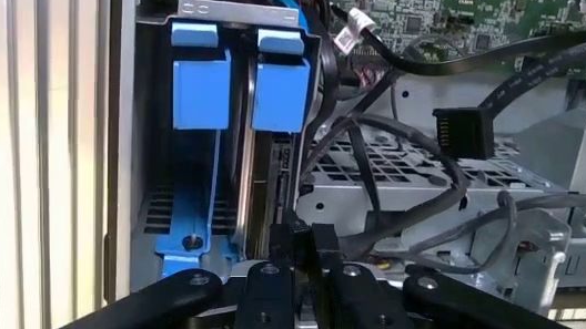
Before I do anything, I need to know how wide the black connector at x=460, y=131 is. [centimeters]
Side to side, the width of the black connector at x=460, y=131 is about 1.5 cm.
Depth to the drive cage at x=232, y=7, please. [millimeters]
The camera sees the drive cage at x=232, y=7 at a depth of 157 mm.
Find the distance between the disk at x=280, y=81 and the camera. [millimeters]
Along the camera's viewing axis, the disk at x=280, y=81 is 166 mm out.
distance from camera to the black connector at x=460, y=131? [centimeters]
From the lens, the black connector at x=460, y=131 is about 12.2 cm away.
